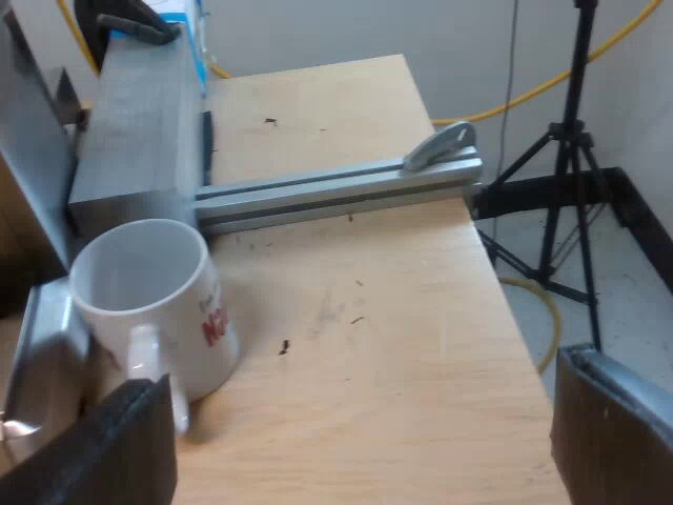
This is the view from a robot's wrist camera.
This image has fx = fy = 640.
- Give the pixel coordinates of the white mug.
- column 194, row 315
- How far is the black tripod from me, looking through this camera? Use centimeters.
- 116 cm, roughly.
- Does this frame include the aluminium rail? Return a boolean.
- True
